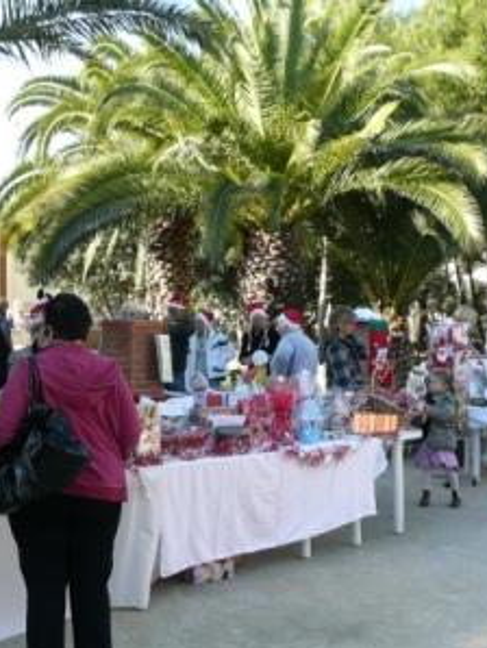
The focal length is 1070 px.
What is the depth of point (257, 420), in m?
7.16
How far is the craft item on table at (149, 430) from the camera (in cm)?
628.9
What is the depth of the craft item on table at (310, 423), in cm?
750.8
